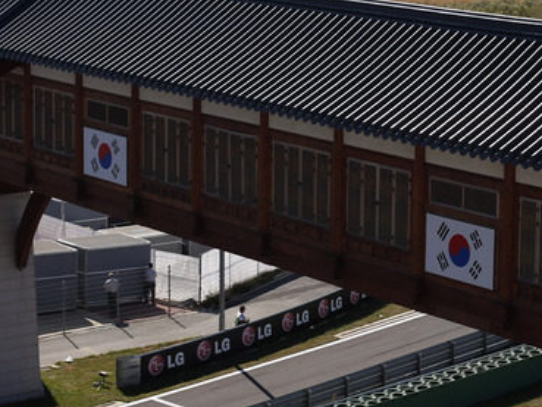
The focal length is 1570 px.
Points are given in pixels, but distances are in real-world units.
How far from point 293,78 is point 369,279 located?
451 centimetres

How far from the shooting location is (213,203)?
35.2 m

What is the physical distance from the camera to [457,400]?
44679 millimetres

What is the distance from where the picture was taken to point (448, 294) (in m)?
30.2

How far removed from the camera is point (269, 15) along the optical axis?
3527 centimetres

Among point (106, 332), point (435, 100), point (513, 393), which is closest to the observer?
point (435, 100)

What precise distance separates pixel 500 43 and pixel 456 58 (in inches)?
36.4

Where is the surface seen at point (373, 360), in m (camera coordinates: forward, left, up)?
(49.61, -3.26, -4.97)

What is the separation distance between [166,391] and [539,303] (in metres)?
22.0

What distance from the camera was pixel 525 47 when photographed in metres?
30.1

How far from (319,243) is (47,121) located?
10.3 metres

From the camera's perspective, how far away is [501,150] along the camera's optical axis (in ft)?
88.7

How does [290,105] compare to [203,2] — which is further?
[203,2]

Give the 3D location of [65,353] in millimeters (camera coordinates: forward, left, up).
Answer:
(52893, 6854, -4996)

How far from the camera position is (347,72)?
31.9 meters

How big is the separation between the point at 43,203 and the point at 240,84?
50.4 feet

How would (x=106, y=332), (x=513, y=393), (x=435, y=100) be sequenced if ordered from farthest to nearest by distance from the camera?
(x=106, y=332) → (x=513, y=393) → (x=435, y=100)

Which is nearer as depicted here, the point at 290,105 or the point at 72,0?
the point at 290,105

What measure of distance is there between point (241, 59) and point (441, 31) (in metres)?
4.69

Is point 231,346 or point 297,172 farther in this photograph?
point 231,346

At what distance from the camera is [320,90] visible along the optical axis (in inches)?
1246

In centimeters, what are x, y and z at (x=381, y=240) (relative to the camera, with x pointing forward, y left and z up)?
(3137, -221, -74)

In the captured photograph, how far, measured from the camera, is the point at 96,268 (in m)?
57.9
